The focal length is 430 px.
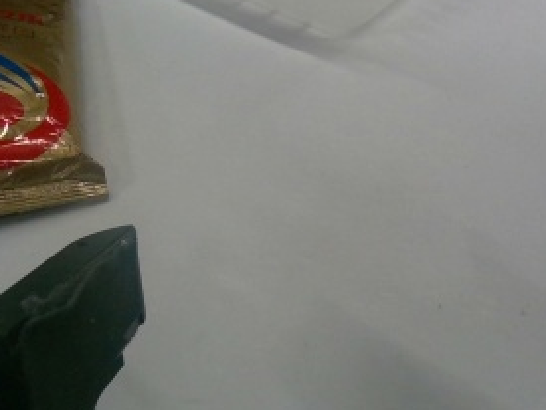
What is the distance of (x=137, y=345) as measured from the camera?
14.3 cm

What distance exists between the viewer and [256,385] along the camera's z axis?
132 millimetres

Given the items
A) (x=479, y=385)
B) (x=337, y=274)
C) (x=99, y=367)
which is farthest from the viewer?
(x=337, y=274)

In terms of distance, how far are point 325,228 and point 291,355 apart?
51 mm

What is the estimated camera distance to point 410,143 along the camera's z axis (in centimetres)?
19.1

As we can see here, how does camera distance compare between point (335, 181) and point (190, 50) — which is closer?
point (335, 181)

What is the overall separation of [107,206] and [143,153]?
0.103 feet

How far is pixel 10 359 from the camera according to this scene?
0.057 m

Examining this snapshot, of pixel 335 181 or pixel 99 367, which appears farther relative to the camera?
pixel 335 181

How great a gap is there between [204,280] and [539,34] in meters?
0.233

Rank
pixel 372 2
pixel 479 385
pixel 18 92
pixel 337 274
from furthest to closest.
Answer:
1. pixel 372 2
2. pixel 18 92
3. pixel 337 274
4. pixel 479 385

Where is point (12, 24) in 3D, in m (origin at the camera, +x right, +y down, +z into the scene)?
(-0.118, -0.082, 0.209)

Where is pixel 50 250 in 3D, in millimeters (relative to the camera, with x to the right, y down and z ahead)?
(-83, 17, 168)

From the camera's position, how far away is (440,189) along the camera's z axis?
17.4 centimetres

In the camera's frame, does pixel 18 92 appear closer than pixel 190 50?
Yes

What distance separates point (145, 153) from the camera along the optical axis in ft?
0.648

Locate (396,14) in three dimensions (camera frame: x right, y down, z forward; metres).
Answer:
(0.075, -0.115, 0.257)

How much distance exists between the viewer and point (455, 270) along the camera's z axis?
0.150m

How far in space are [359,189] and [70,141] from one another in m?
0.113

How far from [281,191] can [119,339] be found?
4.22 inches

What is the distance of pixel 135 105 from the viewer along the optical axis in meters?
0.218

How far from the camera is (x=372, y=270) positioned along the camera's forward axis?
0.153m

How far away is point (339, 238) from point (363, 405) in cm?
6.0
